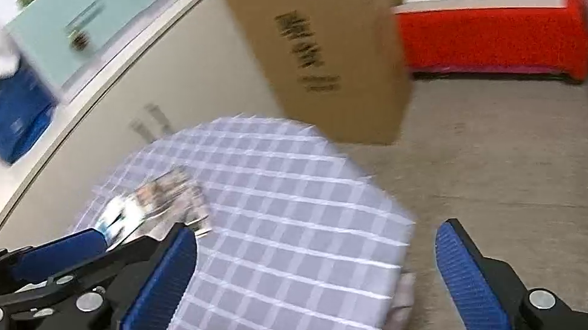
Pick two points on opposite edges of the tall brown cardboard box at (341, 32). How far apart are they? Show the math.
Physical span: about 51.9 cm
Opposite edges: (257, 57), (393, 17)
Apparent span = sqrt((393 - 257)^2 + (57 - 17)^2) = 142 px
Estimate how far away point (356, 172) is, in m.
0.470
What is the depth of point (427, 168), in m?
1.290
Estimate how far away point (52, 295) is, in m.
0.085
